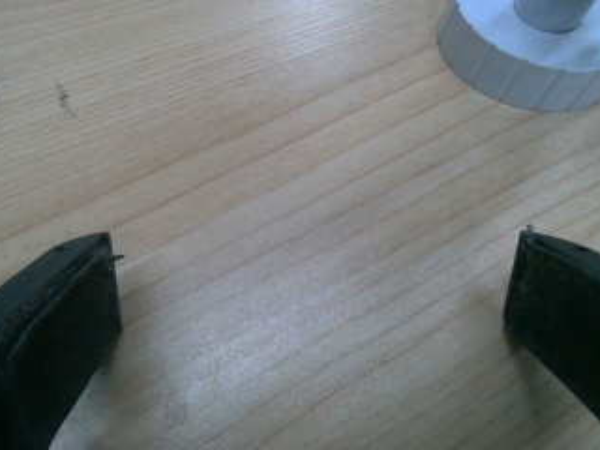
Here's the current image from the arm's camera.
distance camera the surface at (x=295, y=30)
Roughly is fine.
139 millimetres
Give the range difference of the surface at (x=210, y=119) relative to the surface at (x=567, y=377). Roughly is fine.
44 millimetres
In the actual world, the surface at (x=165, y=330) is how far from the surface at (x=210, y=119)? Roughly is fine.
63 millimetres
From the camera, how far is the surface at (x=360, y=240)? Roughly is fine.
105 millimetres
What's farther from the viewpoint: the surface at (x=240, y=169) or the surface at (x=381, y=383)?
the surface at (x=240, y=169)
